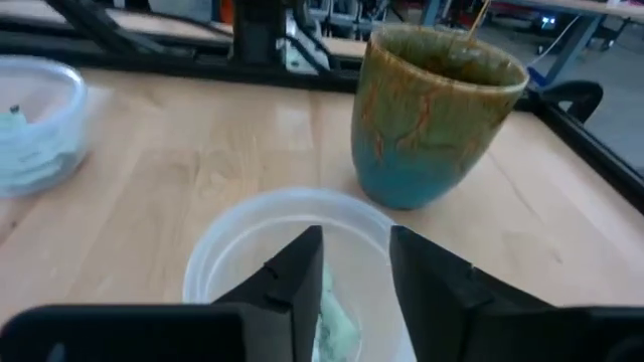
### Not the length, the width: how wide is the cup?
approximately 0.087 m

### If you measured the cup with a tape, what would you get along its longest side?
approximately 0.130 m

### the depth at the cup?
approximately 0.165 m

